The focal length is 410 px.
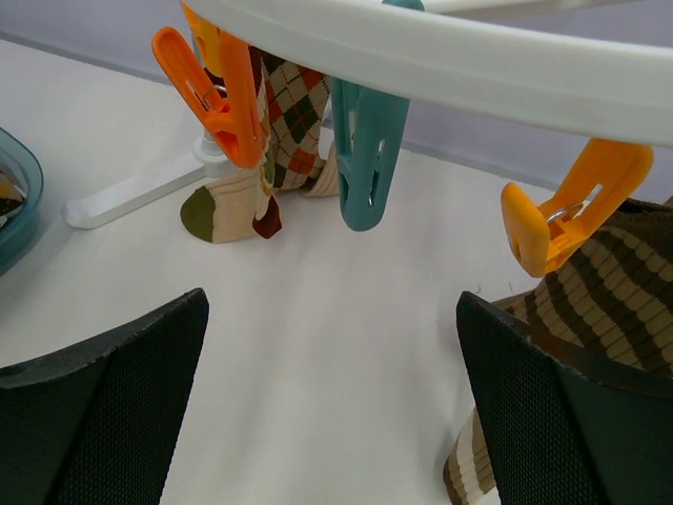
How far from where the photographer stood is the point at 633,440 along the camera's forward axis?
0.061 meters

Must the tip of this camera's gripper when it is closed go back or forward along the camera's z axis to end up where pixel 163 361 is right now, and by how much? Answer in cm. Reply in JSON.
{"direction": "back", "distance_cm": 3.6}

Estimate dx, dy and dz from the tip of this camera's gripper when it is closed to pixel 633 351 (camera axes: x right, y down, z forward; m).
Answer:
(0.131, 0.025, 0.027)

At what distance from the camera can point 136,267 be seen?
43.7 cm

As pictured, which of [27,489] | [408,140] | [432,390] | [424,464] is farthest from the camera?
[408,140]

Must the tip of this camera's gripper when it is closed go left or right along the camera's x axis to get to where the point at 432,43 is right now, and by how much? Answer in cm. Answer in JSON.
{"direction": "right", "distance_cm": 2.2}

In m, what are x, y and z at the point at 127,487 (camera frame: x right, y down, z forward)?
(-0.049, 0.055, 0.095)

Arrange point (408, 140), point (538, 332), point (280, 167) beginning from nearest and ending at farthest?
point (538, 332)
point (280, 167)
point (408, 140)

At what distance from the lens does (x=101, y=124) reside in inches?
21.34

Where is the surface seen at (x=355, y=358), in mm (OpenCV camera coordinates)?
(18, 107, 414)

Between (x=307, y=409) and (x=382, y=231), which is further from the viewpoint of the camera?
(x=382, y=231)

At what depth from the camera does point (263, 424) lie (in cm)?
37.0

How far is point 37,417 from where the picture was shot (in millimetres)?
66

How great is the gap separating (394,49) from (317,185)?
398mm

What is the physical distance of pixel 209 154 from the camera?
49.9 centimetres

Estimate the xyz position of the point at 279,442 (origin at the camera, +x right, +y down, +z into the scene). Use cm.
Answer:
(-5.2, 16.9, 36.4)

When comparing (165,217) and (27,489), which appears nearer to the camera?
(27,489)

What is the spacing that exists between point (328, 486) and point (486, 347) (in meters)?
0.292

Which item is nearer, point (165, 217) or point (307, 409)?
point (307, 409)

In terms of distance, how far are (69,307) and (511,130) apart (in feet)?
1.868

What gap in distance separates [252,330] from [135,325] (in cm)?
31.5

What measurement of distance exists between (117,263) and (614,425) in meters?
0.465

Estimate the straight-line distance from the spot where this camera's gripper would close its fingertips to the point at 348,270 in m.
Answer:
0.320

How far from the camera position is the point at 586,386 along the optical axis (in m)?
0.073

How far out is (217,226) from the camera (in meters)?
0.470

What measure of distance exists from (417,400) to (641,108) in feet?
1.200

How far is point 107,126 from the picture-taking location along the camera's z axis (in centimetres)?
54.1
